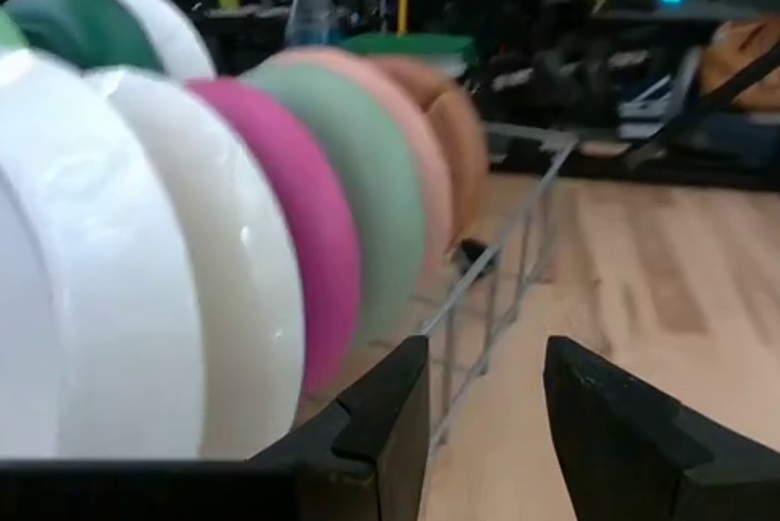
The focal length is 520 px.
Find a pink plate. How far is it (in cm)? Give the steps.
Pixel: (285, 149)
Edges: (246, 86), (346, 348)
Size in the image = √((346 - 246)² + (348 - 86)²) = 280 px
Actual size ≈ 14.1 cm
Depth = focal length · actual size / size in the image = 520 · 14.1 / 280 = 26.2 cm
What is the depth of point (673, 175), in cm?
77.2
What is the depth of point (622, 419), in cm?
7.0
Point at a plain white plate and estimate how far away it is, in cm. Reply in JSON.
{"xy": [61, 377], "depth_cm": 15.0}
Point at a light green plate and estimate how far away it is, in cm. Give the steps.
Pixel: (356, 132)
Edges: (304, 64), (408, 302)
Size in the image = √((408 - 304)² + (302 - 64)²) = 260 px
Actual size ≈ 16.1 cm
Depth = focal length · actual size / size in the image = 520 · 16.1 / 260 = 32.2 cm
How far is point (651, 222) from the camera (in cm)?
66.4
